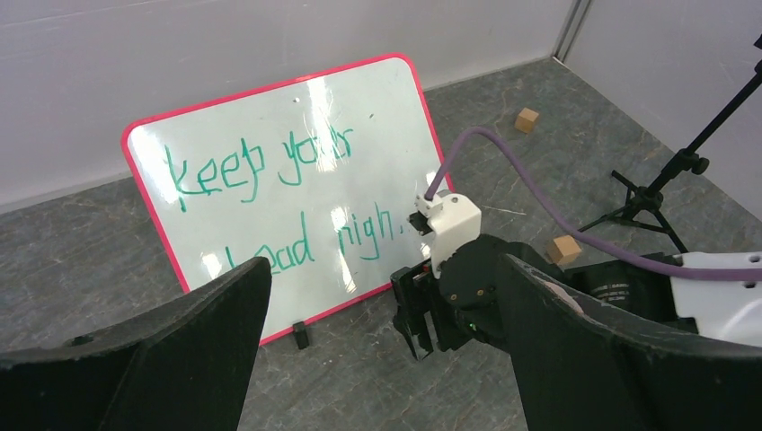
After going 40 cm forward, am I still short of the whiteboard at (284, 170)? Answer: nope
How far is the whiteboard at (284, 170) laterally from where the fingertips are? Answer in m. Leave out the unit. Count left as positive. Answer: +0.12
